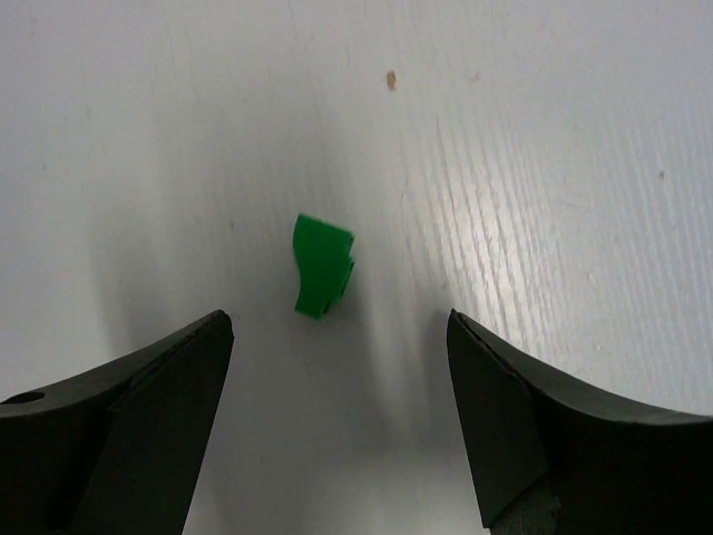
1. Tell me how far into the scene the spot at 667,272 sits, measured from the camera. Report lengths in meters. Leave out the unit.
0.153
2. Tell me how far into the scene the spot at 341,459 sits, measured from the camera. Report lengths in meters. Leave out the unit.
0.163
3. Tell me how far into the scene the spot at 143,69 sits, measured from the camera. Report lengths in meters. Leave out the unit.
0.166
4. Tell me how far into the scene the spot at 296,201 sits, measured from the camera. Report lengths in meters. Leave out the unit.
0.162
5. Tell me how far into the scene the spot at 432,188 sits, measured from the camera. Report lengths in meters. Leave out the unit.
0.158
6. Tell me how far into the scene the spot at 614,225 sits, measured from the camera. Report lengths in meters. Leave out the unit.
0.154
